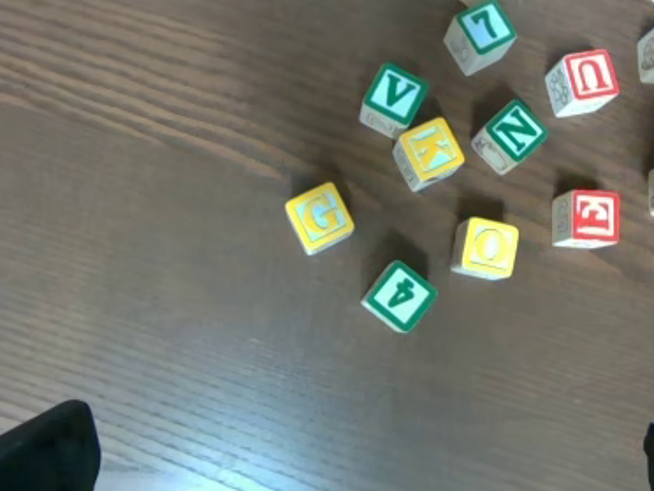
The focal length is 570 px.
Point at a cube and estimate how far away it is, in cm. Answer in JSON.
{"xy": [401, 296], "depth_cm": 31.8}
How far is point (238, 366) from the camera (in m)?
0.33
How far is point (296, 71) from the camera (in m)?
0.36
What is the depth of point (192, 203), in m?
0.34
